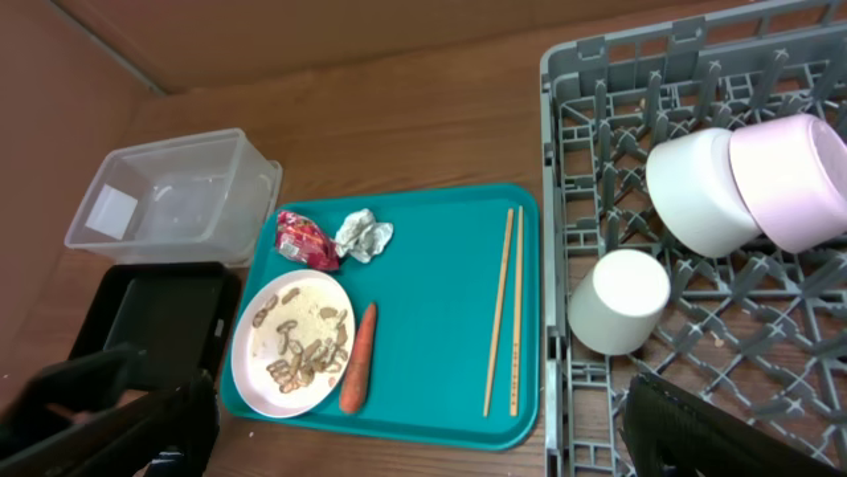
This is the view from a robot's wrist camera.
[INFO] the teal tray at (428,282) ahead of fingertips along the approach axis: 0.390m.
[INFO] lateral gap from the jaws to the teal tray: Right: 0.007m.
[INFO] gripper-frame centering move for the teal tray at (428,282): Right: 0.007m, down: 0.202m.
